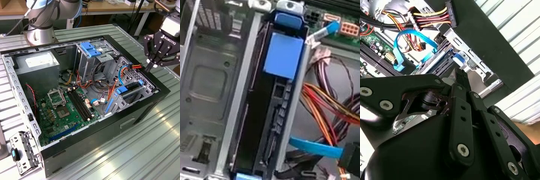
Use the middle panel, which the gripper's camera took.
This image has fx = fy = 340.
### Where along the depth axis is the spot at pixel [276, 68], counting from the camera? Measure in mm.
216

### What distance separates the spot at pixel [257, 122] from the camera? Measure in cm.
21.9

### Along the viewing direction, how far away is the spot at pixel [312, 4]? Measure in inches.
14.2

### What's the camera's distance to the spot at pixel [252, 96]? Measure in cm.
21.9

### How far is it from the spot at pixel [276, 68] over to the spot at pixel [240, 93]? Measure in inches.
1.1

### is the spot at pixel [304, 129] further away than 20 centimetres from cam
Yep

